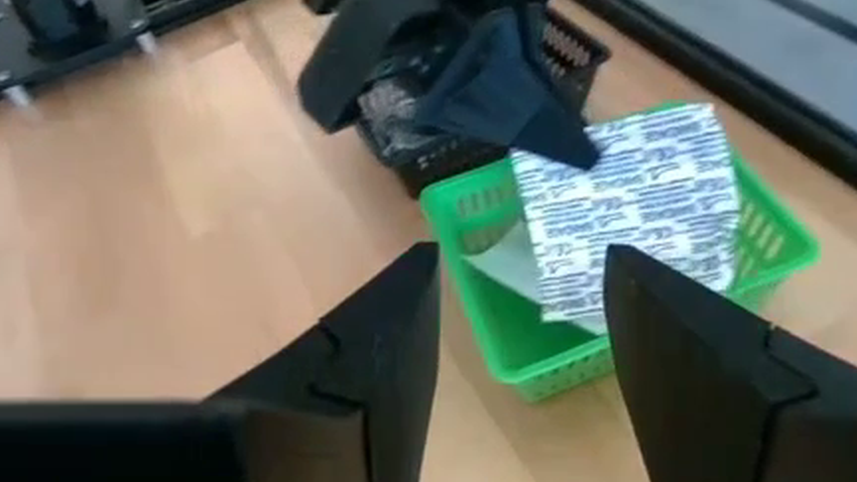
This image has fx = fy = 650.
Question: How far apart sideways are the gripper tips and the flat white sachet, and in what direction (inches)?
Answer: 2.4 inches to the right or so.

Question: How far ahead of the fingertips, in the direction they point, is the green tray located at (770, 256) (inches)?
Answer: 6.9 inches in the pointing direction.

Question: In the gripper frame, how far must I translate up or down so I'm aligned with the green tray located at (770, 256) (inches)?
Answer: The TCP, moving up or down in the gripper's frame to center on the green tray located at (770, 256), needs to go 3.6 inches down.

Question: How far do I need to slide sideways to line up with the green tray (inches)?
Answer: 5.2 inches to the right to line up with the green tray.

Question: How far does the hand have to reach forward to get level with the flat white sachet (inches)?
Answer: About 6.2 inches, forward only.

